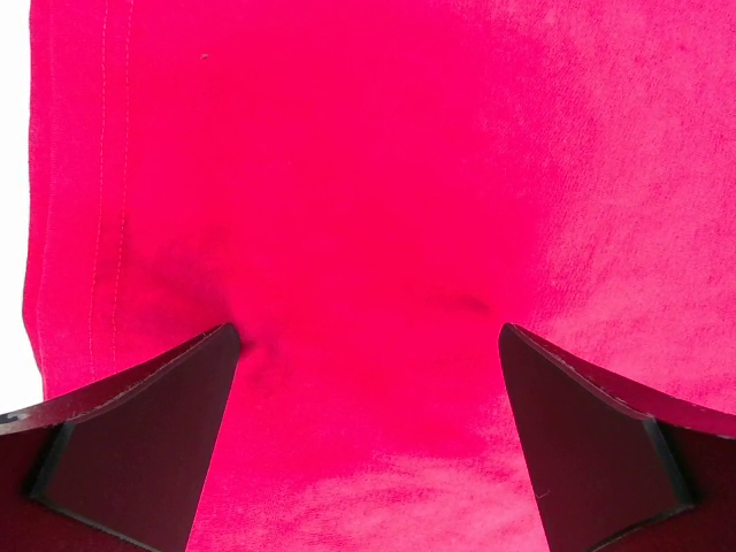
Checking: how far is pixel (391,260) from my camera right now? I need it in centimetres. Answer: 14.7 cm
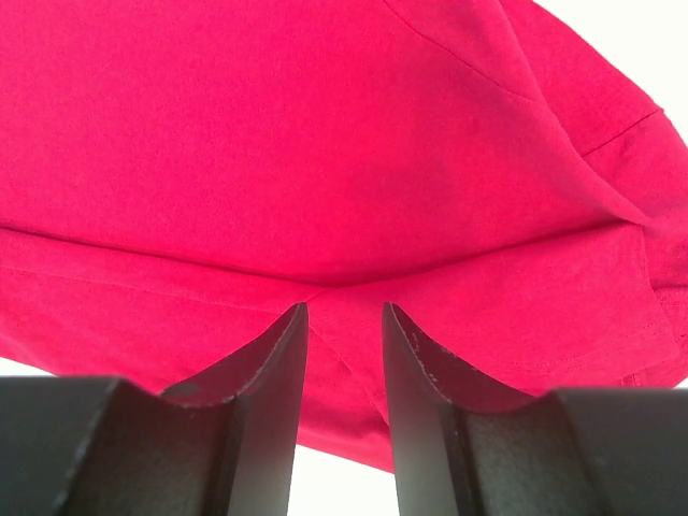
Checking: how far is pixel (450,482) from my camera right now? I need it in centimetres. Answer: 7.1 cm
